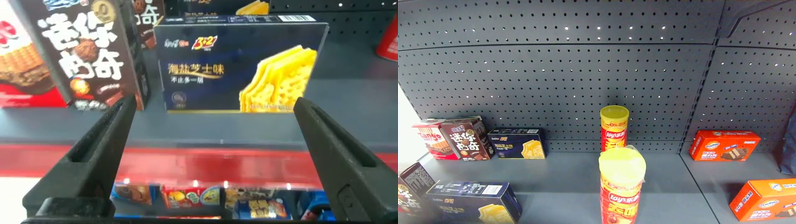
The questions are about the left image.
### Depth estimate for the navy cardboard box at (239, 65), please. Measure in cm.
~21.2 cm.

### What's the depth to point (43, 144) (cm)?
~22.7 cm.

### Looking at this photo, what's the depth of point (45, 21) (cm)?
~19.4 cm.

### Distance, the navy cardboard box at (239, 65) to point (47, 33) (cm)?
~19.6 cm.

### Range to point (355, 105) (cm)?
~25.8 cm.

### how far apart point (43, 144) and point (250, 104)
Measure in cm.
~24.1 cm.

